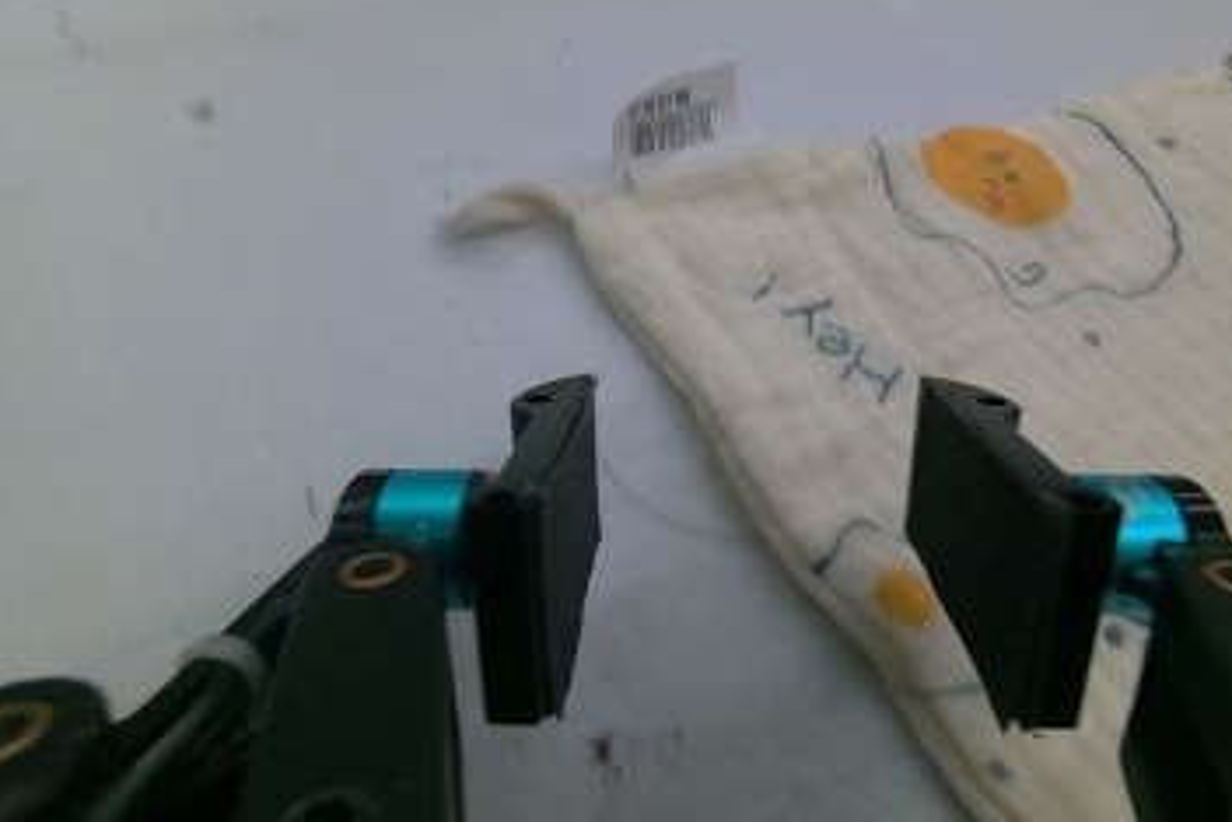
Question: What would you say the width of the barcode tag is? Measure in cm. Answer in a sentence.
Answer: Width-wise, the barcode tag comes in at 1.7 cm.

